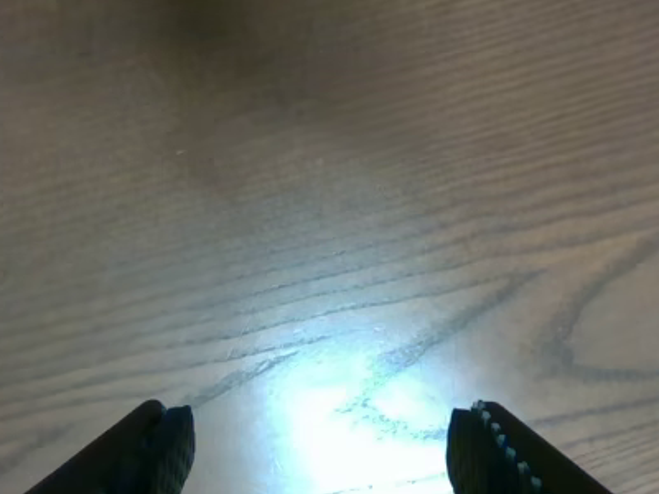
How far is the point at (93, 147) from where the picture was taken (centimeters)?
~21.9 cm
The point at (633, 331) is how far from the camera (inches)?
~10.1 in
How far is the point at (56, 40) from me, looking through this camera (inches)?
~8.4 in
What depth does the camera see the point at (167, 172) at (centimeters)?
~22.4 cm
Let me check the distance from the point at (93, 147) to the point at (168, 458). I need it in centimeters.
~17.4 cm
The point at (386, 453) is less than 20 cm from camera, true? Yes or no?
no
